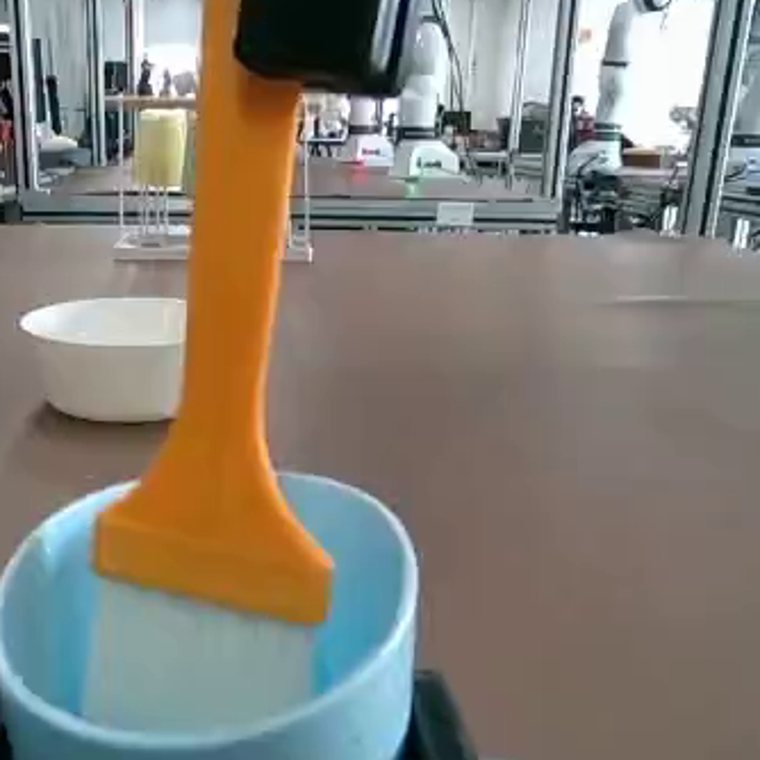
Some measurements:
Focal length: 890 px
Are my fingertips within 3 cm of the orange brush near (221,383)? no
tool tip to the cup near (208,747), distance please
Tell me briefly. The cup near (208,747) lies roughly 5.7 cm from the fingertips.
